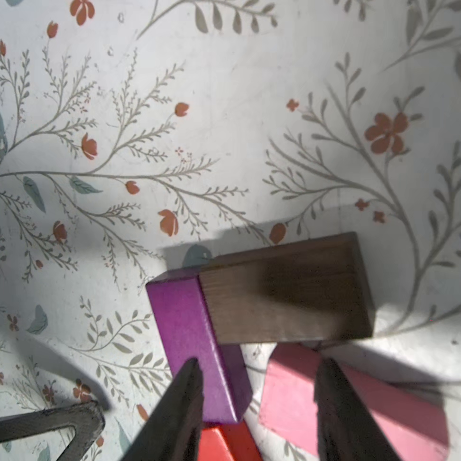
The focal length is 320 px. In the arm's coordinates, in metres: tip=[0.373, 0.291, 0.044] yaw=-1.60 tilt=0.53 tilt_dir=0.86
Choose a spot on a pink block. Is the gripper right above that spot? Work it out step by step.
Pink block: pixel (411, 421)
Spot straight below the gripper: (287, 341)
Offset right in the picture ≈ 0.042 m
Offset up in the picture ≈ -0.018 m
Picture right, in the arm's axes = (cos(yaw), sin(yaw)) = (cos(-1.60), sin(-1.60)) = (-0.029, -1.000)
Picture up, in the arm's axes = (-sin(yaw), cos(yaw)) = (1.000, -0.029)
Move = offset right × picture right + offset up × picture up = 0.042 × (-0.029, -1.000) + (-0.018) × (1.000, -0.029) = (-0.019, -0.041) m
New position = tip + move = (0.373, 0.291) + (-0.019, -0.041) = (0.354, 0.250) m
Length of the move = √((-0.019)² + (-0.041)²) = 0.045 m
Lined up (within 0.02 m)? 0.045 ≥ 0.02, so no
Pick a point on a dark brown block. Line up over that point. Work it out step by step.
Dark brown block: pixel (281, 293)
Spot straight below the gripper: (287, 341)
Offset right in the picture ≈ -0.001 m
Offset up in the picture ≈ 0.017 m
Picture right, in the arm's axes = (cos(yaw), sin(yaw)) = (cos(-1.60), sin(-1.60)) = (-0.029, -1.000)
Picture up, in the arm's axes = (-sin(yaw), cos(yaw)) = (1.000, -0.029)
Move = offset right × picture right + offset up × picture up = -0.001 × (-0.029, -1.000) + 0.017 × (1.000, -0.029) = (0.017, 0.001) m
New position = tip + move = (0.373, 0.291) + (0.017, 0.001) = (0.390, 0.292) m
Length of the move = √(0.017² + 0.001²) = 0.017 m
Lined up to begin with (within 0.02 m)? 0.017 < 0.02, so yes
